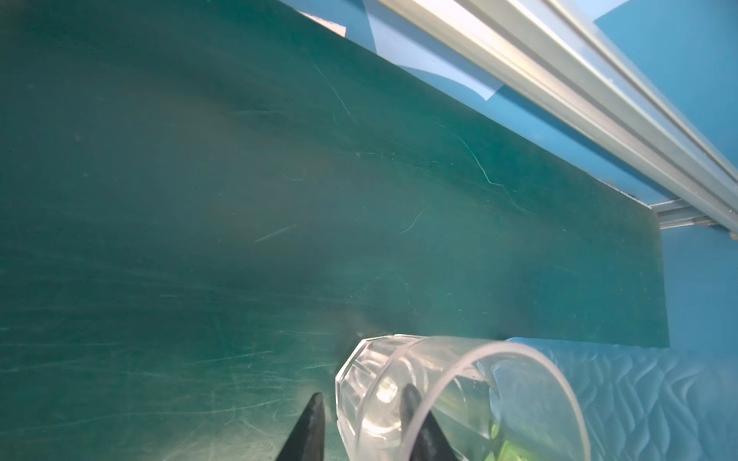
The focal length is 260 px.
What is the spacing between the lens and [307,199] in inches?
6.14

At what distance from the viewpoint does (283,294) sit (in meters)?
0.14

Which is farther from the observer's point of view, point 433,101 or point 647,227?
point 647,227

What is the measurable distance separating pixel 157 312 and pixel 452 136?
0.753ft

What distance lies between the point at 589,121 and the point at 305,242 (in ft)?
0.69

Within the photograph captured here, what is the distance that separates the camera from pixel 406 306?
0.581ft

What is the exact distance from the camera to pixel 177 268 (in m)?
0.12

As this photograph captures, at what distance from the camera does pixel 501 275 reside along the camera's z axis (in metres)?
0.22

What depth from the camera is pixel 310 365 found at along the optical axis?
0.14 m

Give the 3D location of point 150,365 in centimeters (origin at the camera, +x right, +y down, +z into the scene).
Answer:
(-9.6, 4.6, 11.6)

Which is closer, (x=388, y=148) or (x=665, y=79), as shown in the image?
(x=388, y=148)

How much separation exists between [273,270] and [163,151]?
0.08 m

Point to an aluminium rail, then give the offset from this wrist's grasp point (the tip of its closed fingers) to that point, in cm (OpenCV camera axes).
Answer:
(559, 80), offset (11.9, -15.0, 6.2)

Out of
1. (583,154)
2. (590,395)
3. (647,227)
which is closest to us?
(590,395)

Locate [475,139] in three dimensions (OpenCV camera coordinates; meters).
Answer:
(0.100, -0.096, 0.230)

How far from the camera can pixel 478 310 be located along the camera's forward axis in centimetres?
20.6

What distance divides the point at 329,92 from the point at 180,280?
13.8 centimetres

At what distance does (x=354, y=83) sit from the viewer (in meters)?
0.18
